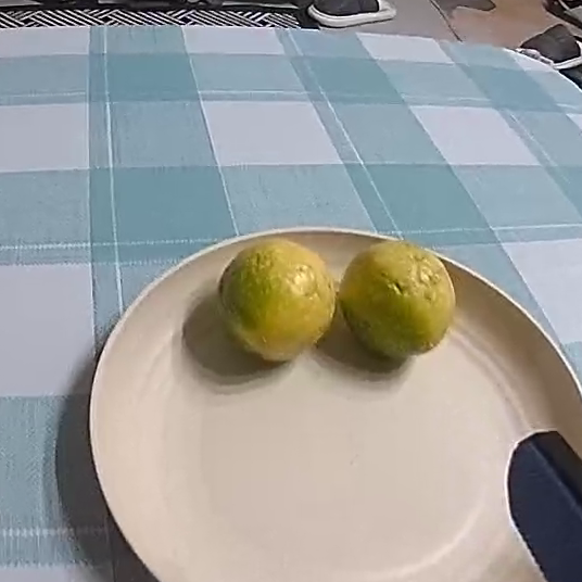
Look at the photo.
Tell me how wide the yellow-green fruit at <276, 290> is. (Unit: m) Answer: 0.05 meters, roughly.
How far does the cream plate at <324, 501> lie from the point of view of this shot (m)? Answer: Maybe 0.23 meters.
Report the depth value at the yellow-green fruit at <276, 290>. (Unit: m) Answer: Around 0.25 meters.
